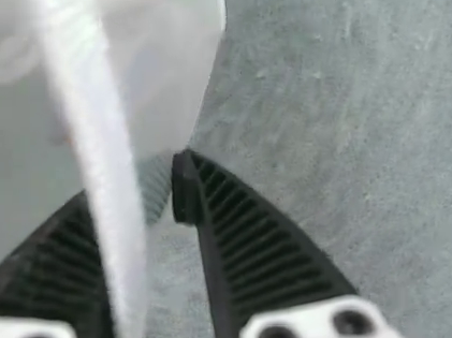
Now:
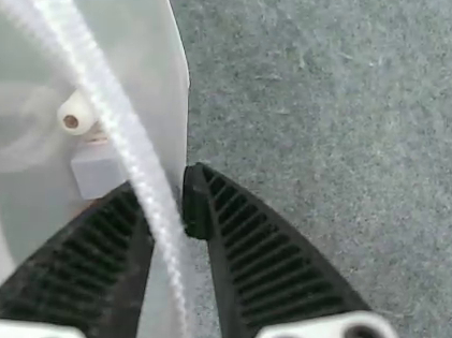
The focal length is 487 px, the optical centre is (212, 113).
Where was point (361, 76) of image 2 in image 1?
[403, 57]
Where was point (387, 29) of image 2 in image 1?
[440, 12]
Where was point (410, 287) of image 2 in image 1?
[402, 273]
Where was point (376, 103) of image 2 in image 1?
[412, 88]
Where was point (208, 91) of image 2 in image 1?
[243, 44]
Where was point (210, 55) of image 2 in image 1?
[253, 6]
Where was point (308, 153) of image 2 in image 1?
[332, 128]
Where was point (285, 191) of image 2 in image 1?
[301, 163]
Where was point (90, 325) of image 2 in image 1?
on the gripper
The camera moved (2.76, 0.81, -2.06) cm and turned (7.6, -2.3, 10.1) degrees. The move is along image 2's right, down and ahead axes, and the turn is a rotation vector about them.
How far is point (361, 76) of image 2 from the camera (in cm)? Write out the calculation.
Same point in image 1: (403, 57)
Lens distortion: small
Corrected for the turn = (403, 57) rotated by (-7.6, 2.3, -10.1) degrees = (416, 87)
Parallax in x = 416 − 361 = 55 px
Pixels from centre = 416 − 212 = 204 px
Depth = (focal length × move right − pixels from centre × move ahead) ÷ parallax = (487 × 2.76 − 204 × (-2.06)) ÷ 55 = (1344.12 − (-420.24)) ÷ 55 = 1764.36 ÷ 55 = 32.1 cm
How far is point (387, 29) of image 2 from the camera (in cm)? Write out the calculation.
Same point in image 1: (440, 12)
Lens distortion: small
Corrected for the turn = (440, 12) rotated by (-7.6, 2.3, -10.1) degrees = (443, 37)
Parallax in x = 443 − 387 = 56 px
Pixels from centre = 443 − 212 = 231 px
Depth = (focal length × move right − pixels from centre × move ahead) ÷ parallax = (487 × 2.76 − 231 × (-2.06)) ÷ 56 = (1344.12 − (-475.86)) ÷ 56 = 1819.98 ÷ 56 = 32.5 cm
